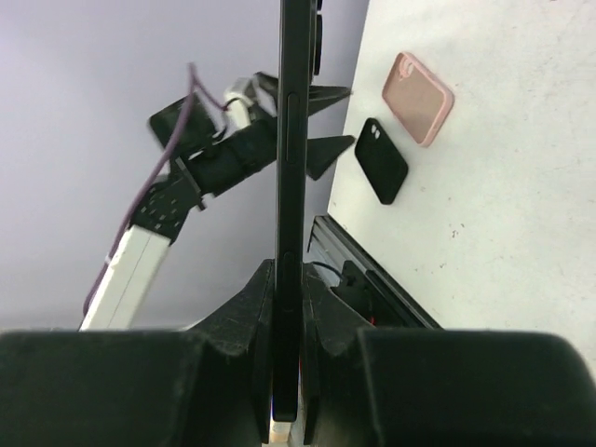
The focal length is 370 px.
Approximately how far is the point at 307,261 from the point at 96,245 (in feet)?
1.46

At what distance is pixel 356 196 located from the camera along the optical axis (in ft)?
2.15

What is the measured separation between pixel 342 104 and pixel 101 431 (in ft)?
2.53

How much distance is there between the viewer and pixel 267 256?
33.02 inches

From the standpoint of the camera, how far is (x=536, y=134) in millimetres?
326

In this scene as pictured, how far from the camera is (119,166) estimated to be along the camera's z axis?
0.67 meters

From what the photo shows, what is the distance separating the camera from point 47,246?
27.05 inches

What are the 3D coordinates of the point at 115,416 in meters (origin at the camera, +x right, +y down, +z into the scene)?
(-0.014, 0.016, 0.029)

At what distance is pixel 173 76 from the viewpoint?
64.3cm

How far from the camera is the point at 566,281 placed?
0.29 m

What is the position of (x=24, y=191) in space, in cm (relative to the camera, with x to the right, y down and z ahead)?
(-47.9, -5.5, 64.0)

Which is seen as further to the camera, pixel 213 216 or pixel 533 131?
pixel 213 216

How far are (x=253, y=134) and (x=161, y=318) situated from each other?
1.838 ft

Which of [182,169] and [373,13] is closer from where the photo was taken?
[182,169]

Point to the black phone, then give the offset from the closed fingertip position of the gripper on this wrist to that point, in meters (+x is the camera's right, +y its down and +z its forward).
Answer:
[291, 140], offset (0.002, -0.041, -0.051)

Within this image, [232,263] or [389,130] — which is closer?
[389,130]

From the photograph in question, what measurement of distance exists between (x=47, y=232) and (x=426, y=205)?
0.67m

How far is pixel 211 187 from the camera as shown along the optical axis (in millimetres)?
437
